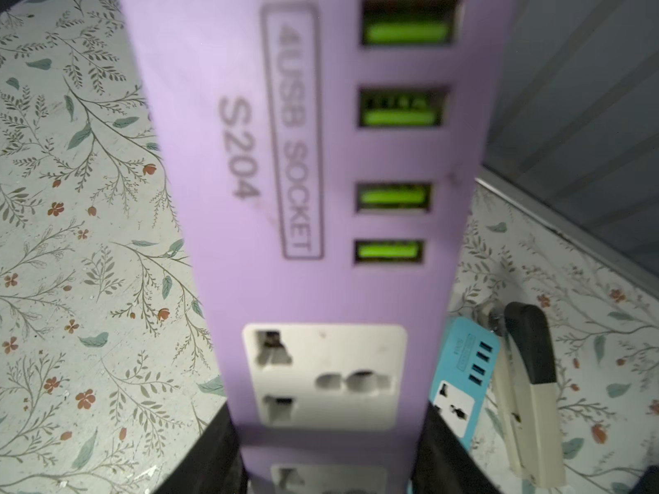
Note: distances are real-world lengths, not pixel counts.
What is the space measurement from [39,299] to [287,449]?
14.07 inches

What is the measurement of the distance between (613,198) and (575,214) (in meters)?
0.045

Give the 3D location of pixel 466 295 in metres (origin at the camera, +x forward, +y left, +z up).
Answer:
(0.312, -0.156, -0.051)

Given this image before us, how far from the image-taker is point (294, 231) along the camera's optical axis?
0.153ft

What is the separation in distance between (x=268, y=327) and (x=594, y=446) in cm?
39.4

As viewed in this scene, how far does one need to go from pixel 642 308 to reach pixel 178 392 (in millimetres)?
516

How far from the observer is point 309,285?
0.051 metres

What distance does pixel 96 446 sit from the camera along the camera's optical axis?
0.257 meters

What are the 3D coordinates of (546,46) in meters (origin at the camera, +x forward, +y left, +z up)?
(0.245, -0.197, 0.169)

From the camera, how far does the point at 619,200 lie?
1.011 ft

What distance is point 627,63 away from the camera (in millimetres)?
222

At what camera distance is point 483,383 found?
260mm

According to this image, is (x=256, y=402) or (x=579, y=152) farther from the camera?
(x=579, y=152)

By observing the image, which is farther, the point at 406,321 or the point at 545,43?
the point at 545,43

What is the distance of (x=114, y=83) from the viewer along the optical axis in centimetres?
36.5

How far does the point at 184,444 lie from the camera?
261 mm
